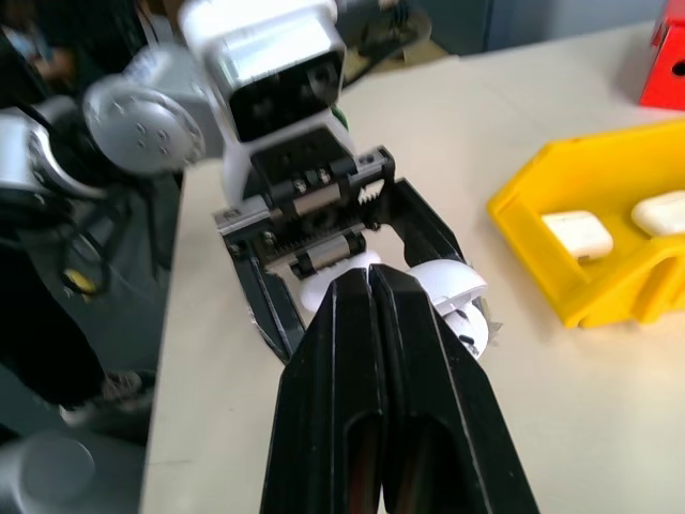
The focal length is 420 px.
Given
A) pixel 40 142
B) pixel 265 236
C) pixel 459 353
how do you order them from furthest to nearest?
pixel 40 142
pixel 265 236
pixel 459 353

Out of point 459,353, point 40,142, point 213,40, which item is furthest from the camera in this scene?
point 40,142

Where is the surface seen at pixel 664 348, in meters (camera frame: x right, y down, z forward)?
(0.205, 0.060, 0.263)

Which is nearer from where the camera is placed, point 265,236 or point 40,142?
point 265,236

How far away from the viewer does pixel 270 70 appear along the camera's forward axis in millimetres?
134

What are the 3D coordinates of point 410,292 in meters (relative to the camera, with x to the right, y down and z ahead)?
(0.013, 0.007, 0.075)

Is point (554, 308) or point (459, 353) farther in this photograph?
point (554, 308)

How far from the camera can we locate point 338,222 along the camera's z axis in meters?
0.19

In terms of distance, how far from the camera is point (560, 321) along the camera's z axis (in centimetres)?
28.6

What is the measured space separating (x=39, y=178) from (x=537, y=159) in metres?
0.34

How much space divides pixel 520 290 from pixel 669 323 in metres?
0.09

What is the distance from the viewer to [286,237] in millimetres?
182

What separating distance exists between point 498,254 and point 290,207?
0.22 metres

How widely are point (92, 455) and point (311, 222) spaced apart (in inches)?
13.13

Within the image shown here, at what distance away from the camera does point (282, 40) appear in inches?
5.30

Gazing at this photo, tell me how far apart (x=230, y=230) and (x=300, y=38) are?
0.07 m

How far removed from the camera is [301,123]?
0.18 metres

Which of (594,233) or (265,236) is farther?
(594,233)

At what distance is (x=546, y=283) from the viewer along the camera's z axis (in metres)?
0.28

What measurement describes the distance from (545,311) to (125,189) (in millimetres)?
305

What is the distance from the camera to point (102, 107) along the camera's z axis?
0.22 meters

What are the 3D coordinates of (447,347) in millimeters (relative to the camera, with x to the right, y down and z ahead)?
(17, 15, 67)

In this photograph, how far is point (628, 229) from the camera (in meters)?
0.34
